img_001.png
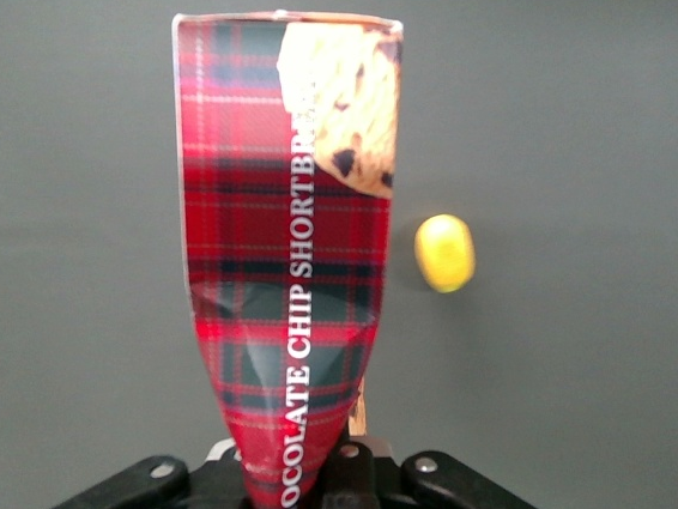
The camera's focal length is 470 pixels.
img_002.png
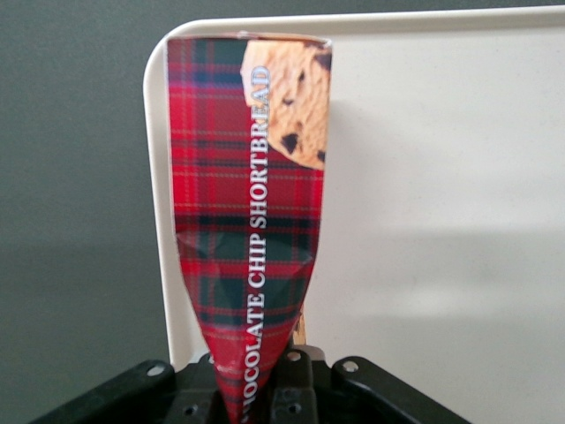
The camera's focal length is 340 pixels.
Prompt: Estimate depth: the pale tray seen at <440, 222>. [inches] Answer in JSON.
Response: {"answer_in": 7.6}

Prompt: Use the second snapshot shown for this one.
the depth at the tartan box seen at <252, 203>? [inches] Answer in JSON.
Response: {"answer_in": 3.2}

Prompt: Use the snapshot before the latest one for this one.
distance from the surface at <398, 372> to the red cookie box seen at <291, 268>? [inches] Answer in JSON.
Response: {"answer_in": 19.8}

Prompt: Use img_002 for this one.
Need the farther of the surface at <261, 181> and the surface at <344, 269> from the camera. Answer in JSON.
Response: {"answer": "surface at <344, 269>"}

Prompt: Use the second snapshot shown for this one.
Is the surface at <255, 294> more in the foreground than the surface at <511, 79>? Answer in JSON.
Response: {"answer": true}

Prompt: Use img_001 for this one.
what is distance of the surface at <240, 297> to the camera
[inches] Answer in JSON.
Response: {"answer_in": 3.3}

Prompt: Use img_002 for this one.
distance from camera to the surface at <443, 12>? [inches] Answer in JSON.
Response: {"answer_in": 6.6}

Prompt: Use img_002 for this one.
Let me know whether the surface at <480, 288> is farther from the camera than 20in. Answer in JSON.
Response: {"answer": false}

